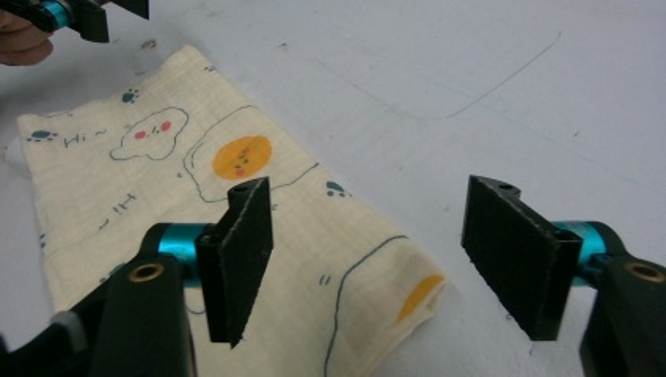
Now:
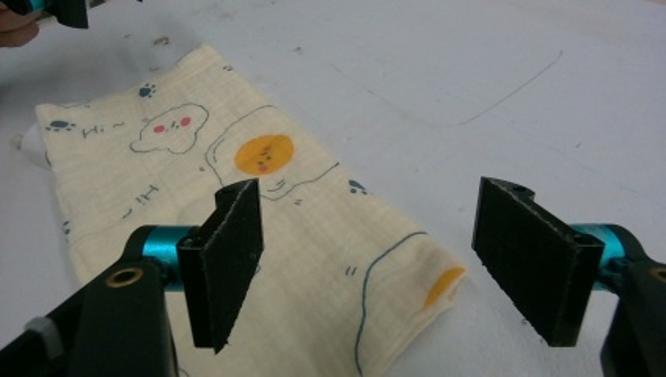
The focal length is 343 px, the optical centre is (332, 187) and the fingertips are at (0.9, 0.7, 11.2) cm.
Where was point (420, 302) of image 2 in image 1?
[394, 314]
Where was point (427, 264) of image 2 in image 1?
[404, 272]
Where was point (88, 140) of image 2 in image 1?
[69, 150]
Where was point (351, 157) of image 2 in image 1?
[332, 157]
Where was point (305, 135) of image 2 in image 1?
[284, 136]
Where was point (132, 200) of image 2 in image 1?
[109, 210]
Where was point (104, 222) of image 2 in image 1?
[80, 234]
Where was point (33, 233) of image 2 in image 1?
[11, 247]
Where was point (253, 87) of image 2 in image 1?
[234, 87]
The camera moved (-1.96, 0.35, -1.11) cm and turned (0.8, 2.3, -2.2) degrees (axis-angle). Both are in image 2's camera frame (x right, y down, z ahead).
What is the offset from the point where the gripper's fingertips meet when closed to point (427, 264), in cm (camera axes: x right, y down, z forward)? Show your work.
Match in image 1: (404, 272)
Lens distortion: small
Without the rotation = (404, 272) rotated by (-0.8, -2.3, 2.2) degrees = (387, 279)
Disparity in x = 387 - 427 = -40 px
Pixels from centre = 387 - 332 = 55 px
Depth = (focal length × move right - pixels from centre × move ahead) / disparity = (343 × (-1.96) - 55 × (-1.11)) / (-40) = (-672.28 - (-61.05)) / (-40) = -611.23 / (-40) = 15.3 cm
Right of the camera = (x - centre x) × depth / focal length = (427 - 332) × 15.3 / 343 = 4.2 cm
Down from the camera = (y - centre y) × depth / focal length = (264 - 187) × 15.3 / 343 = 3.4 cm
From the fingertips = (right, down, depth) - fingertips = (4.2, 3.4, 15.3) - (0.9, 0.7, 11.2) = (3.3, 2.7, 4.1) cm
Between the fingers? no
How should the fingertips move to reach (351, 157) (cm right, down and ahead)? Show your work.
Match in image 1: (332, 157)
Lens distortion: small
Without the rotation = (332, 157) rotated by (-0.8, -2.3, 2.2) degrees = (319, 162)
Disparity in x = 319 - 351 = -32 px
Pixels from centre = 319 - 332 = -13 px
Depth = (focal length × move right - pixels from centre × move ahead) / disparity = (343 × (-1.96) - (-13) × (-1.11)) / (-32) = (-672.28 - 14.43) / (-32) = -686.71 / (-32) = 21.5 cm
Right of the camera = (x - centre x) × depth / focal length = (351 - 332) × 21.5 / 343 = 1.2 cm
Down from the camera = (y - centre y) × depth / focal length = (157 - 187) × 21.5 / 343 = -1.9 cm
From the fingertips = (right, down, depth) - fingertips = (1.2, -1.9, 21.5) - (0.9, 0.7, 11.2) = (0.3, -2.6, 10.3) cm
Between the fingers? no
